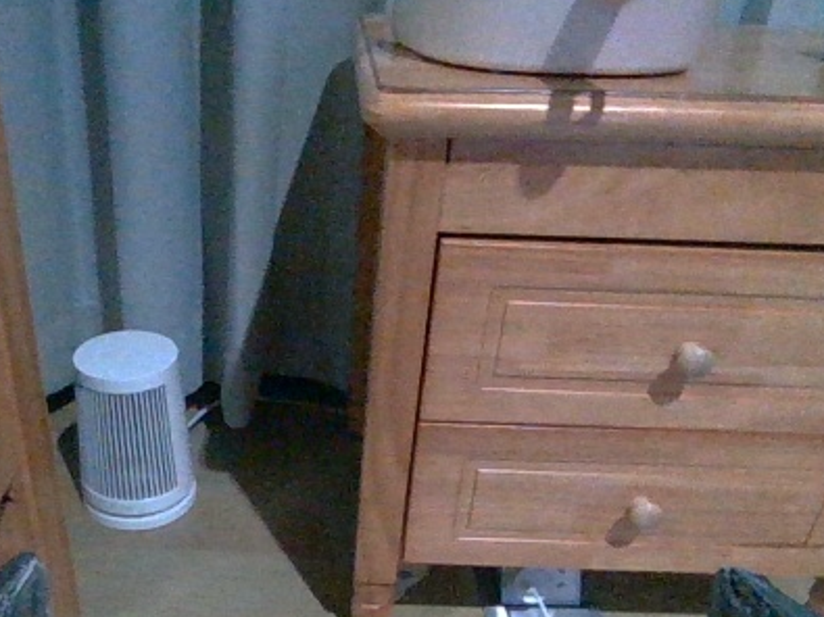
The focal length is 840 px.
Is the width of the small white heater greater than 0.08 m?
A: Yes
B: No
A: Yes
Which horizontal direction should the small white heater be moved so that it is in the centre of the image, not off to one side?
A: left
B: right
B: right
